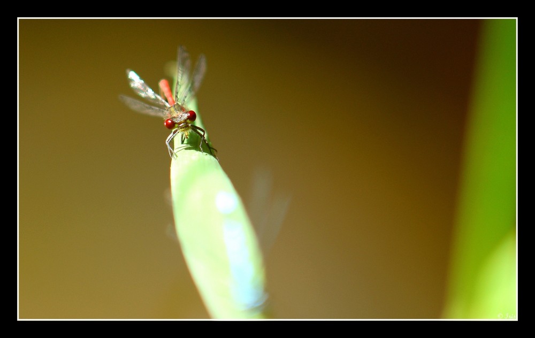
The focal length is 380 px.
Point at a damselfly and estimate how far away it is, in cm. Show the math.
Pixel: (173, 104)
Endpoints: (174, 155), (178, 48)
Size in the image = √((178 − 174)² + (155 − 48)²) = 107 px
Real size ≈ 1.3 cm
Depth = focal length × real size / size in the image = 380 × 1.3 / 107 = 4.6 cm
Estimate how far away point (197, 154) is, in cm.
4.5
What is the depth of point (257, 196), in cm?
4.6
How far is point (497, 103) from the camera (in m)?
0.048
